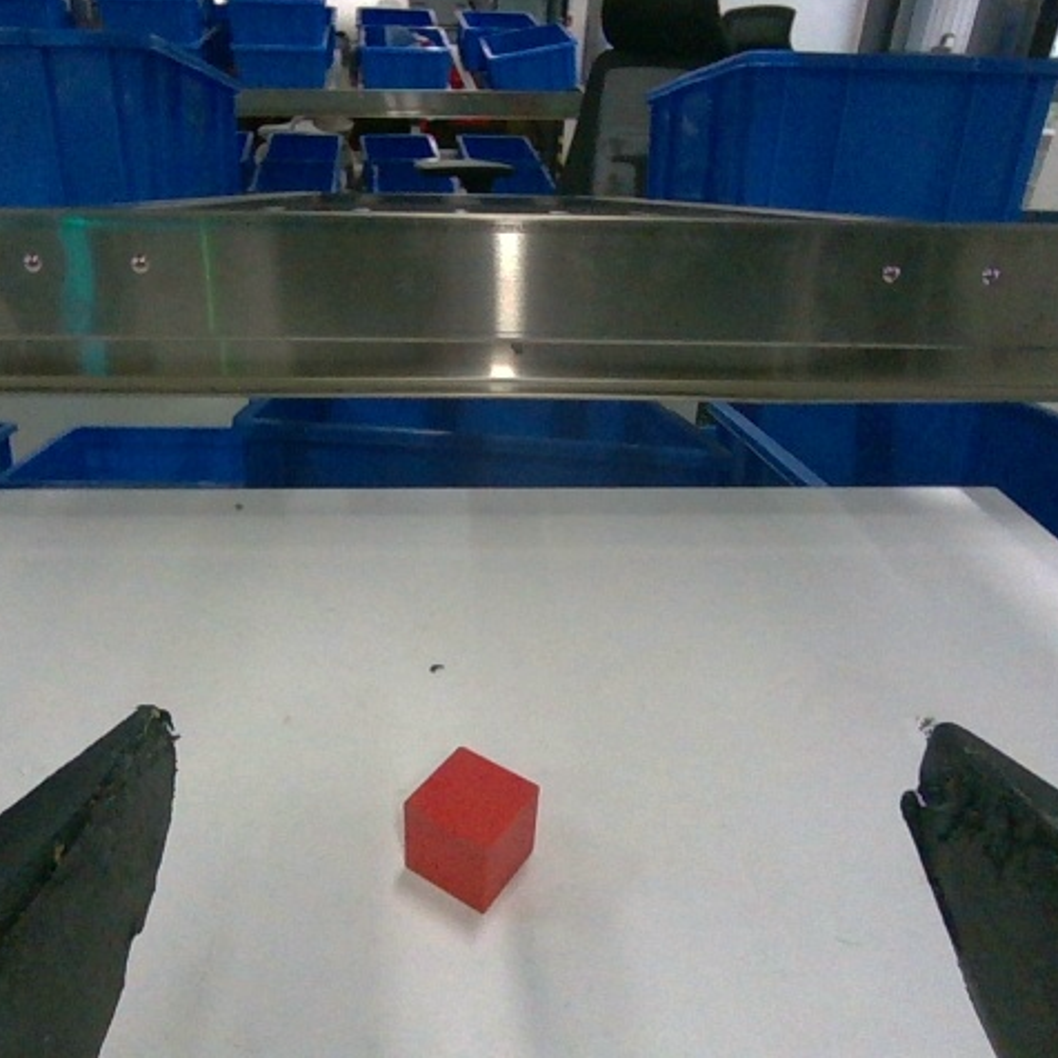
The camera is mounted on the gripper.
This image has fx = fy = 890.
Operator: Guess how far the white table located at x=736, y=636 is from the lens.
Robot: 45.2 cm
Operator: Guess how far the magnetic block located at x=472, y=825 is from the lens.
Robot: 30.1 cm
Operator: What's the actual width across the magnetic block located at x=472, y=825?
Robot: 4.9 cm
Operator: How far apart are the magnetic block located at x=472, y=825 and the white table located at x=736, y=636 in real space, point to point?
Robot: 20.8 cm
